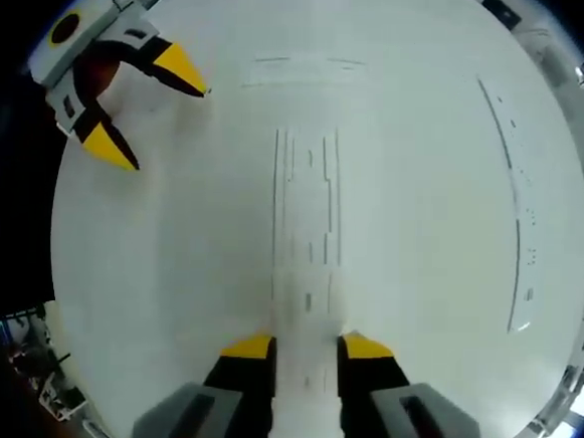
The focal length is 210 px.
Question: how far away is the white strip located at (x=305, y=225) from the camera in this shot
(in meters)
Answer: I'd estimate 0.127 meters.

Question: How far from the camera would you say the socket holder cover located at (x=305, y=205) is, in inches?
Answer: Depth: 5.1 inches.

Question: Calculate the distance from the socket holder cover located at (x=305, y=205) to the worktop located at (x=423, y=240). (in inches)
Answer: It comes to 3.3 inches.

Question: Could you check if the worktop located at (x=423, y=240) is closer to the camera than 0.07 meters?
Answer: No

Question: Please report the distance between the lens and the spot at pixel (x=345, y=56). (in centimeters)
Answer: It's 14.3 centimeters away.

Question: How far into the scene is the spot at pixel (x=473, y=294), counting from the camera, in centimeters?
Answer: Close to 11.5 centimeters.

